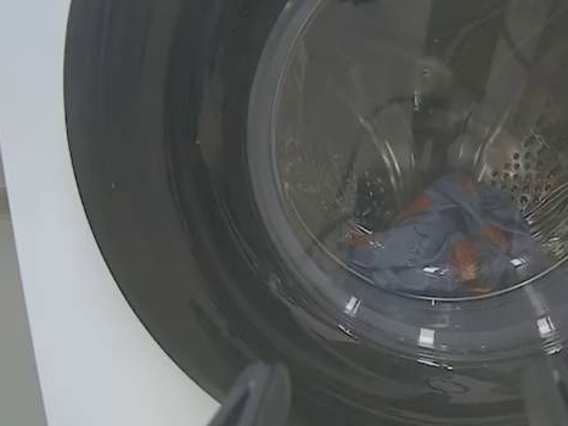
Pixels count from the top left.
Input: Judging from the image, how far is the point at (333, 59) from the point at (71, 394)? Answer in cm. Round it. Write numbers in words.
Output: thirty-one centimetres
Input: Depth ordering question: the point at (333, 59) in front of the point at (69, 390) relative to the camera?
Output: yes
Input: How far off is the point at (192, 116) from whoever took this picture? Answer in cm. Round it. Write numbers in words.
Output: thirty-six centimetres
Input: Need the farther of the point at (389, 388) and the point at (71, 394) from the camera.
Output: the point at (71, 394)
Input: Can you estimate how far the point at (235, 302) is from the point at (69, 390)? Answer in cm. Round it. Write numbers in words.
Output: sixteen centimetres
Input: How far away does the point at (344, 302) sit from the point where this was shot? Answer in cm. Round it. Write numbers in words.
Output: forty-three centimetres
